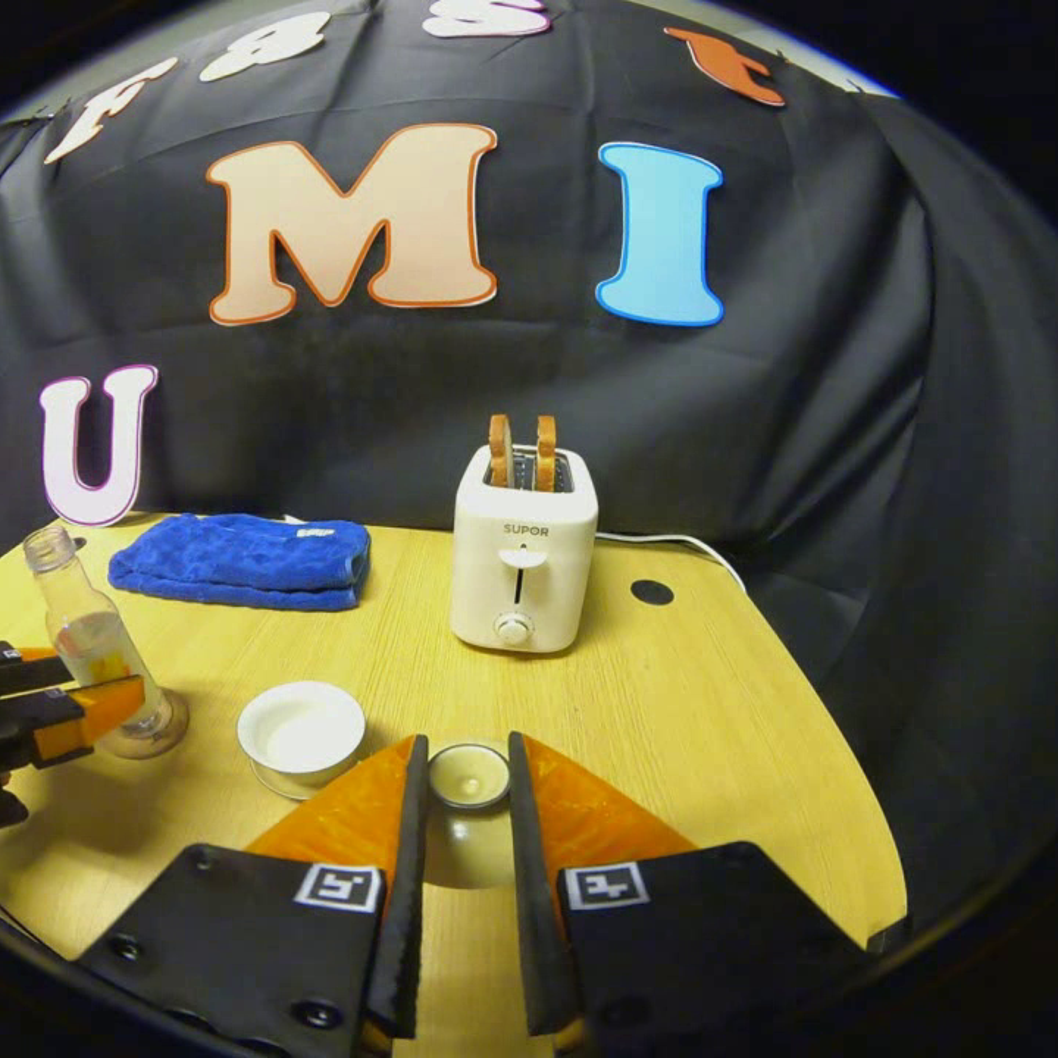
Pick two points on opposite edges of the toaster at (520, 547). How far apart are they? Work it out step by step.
True size ~ 11.9 cm
Edges: (453, 542), (591, 554)
Size in pixels = sqrt((591 - 453)**2 + (554 - 542)**2) = 139 px
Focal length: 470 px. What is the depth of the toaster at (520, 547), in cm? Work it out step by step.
Depth = focal length * true size / size in pixels = 470 * 11.9 / 139 = 40.2 cm
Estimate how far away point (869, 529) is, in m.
0.537
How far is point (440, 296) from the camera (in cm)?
52.3
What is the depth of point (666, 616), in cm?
49.9
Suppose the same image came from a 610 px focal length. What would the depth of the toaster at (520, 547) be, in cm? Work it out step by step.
Depth = focal length * true size / size in pixels = 610 * 11.9 / 139 = 52.2 cm
